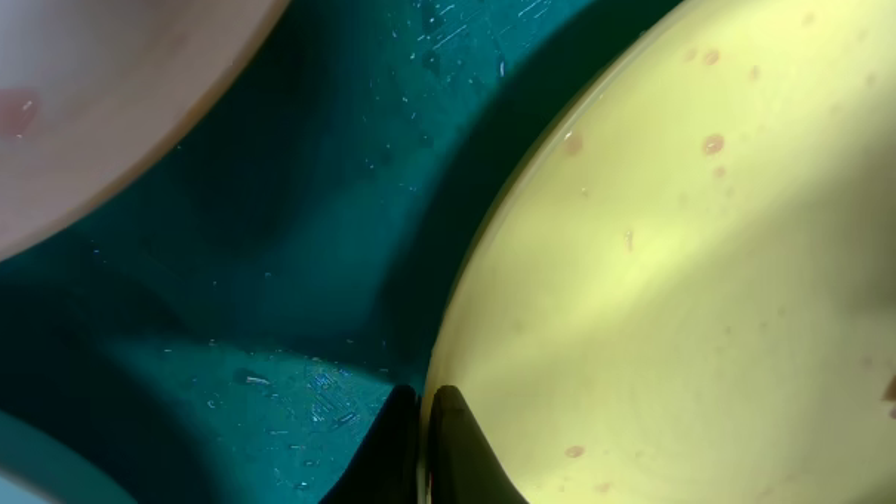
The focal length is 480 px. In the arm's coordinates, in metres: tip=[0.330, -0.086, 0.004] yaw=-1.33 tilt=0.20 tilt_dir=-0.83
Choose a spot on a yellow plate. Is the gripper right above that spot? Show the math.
Yellow plate: pixel (664, 355)
Spot straight below the gripper: (412, 381)
Error right in the image ~ 0.057 m
Error up in the image ~ 0.002 m
Image right, in the arm's axes = (cos(yaw), sin(yaw)) = (cos(-1.33), sin(-1.33)) = (0.238, -0.971)
Image up, in the arm's axes = (-sin(yaw), cos(yaw)) = (0.971, 0.238)
Move = error right * image right + error up * image up = 0.057 * (0.238, -0.971) + 0.002 * (0.971, 0.238) = (0.016, -0.055) m
Goal = tip + move = (0.330, -0.086) + (0.016, -0.055) = (0.346, -0.141) m
Length of the move = sqrt(0.016**2 + (-0.055)**2) = 0.057 m
Lined up (within 0.02 m)? 0.057 >= 0.02, so no
